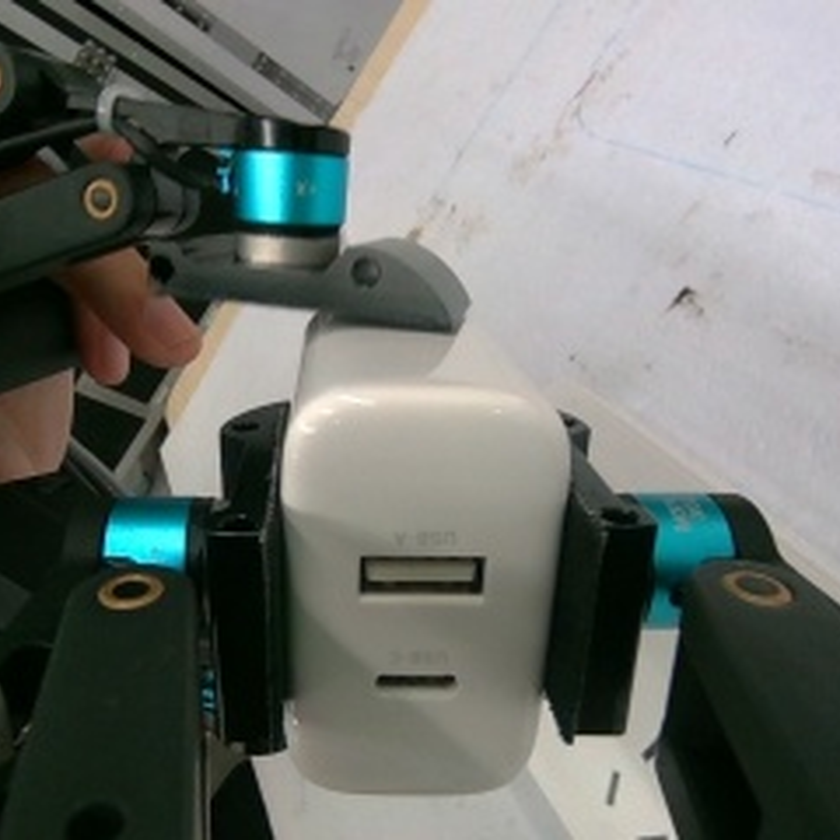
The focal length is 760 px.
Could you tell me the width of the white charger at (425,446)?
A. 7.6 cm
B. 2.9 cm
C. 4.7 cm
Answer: B. 2.9 cm
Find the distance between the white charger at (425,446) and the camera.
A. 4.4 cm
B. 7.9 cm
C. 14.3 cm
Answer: B. 7.9 cm
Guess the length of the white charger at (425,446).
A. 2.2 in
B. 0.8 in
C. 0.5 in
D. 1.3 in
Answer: A. 2.2 in
